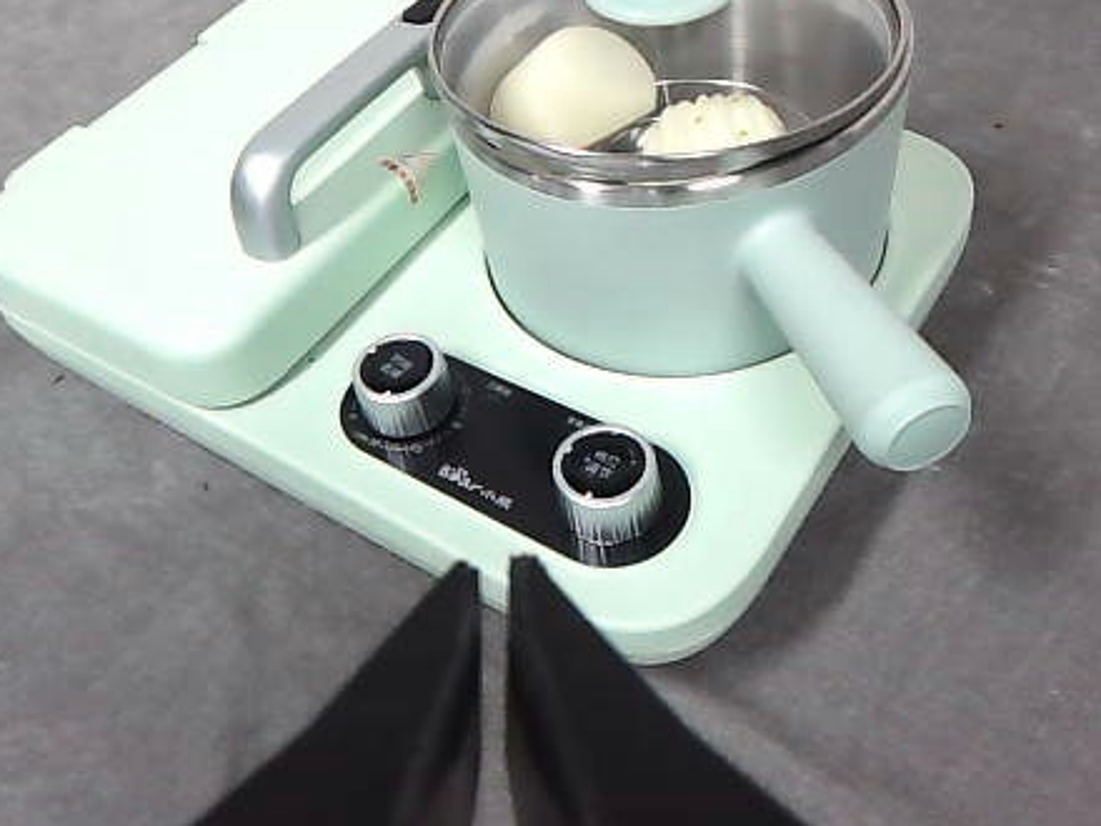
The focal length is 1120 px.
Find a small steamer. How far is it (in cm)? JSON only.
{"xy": [669, 219], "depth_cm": 34.2}
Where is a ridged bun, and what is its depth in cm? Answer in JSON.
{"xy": [711, 121], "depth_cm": 38.8}
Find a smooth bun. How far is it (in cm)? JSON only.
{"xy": [574, 88], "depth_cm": 40.6}
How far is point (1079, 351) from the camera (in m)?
0.441
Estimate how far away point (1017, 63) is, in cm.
56.7
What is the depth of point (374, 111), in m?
0.452
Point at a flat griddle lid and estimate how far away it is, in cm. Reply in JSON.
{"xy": [206, 209], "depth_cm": 44.6}
